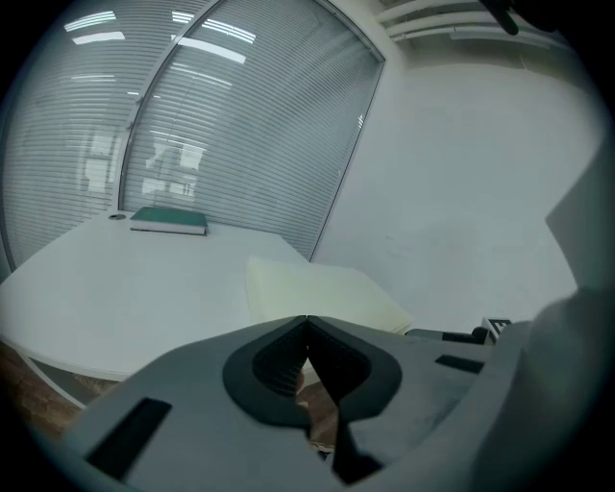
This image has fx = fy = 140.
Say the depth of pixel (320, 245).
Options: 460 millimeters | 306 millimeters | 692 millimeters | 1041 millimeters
1041 millimeters
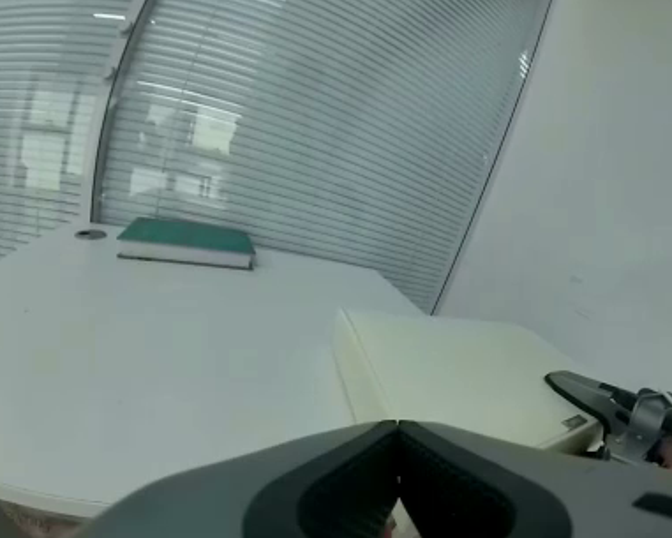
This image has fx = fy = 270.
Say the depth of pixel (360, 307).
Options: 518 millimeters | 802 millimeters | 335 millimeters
518 millimeters
